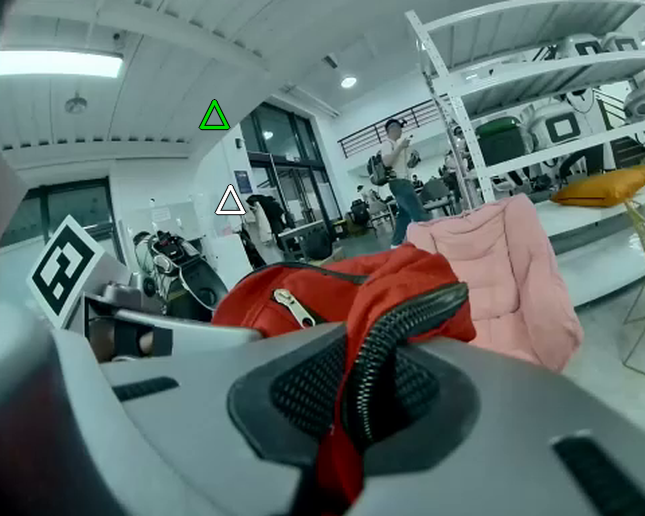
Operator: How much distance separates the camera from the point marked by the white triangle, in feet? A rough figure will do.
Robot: 11 feet
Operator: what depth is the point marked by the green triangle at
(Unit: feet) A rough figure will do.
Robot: 7 feet
